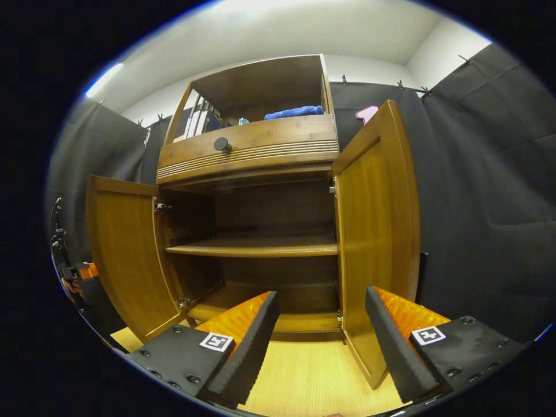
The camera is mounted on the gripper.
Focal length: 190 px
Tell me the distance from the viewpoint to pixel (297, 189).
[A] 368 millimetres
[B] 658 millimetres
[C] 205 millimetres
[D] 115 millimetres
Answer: B
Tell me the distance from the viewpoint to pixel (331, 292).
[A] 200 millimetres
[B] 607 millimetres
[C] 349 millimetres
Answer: B
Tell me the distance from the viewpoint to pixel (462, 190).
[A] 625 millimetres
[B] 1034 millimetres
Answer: A
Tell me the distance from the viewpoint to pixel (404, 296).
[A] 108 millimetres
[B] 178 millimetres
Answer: A
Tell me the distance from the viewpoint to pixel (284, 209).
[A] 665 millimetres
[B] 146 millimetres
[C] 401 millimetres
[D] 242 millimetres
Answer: A
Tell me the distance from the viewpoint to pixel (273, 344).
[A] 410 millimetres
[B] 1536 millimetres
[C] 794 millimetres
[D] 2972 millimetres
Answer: A
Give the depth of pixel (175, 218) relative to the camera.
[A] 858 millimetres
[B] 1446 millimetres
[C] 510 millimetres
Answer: C
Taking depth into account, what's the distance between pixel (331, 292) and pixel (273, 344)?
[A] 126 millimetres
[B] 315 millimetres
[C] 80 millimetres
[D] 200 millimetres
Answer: B
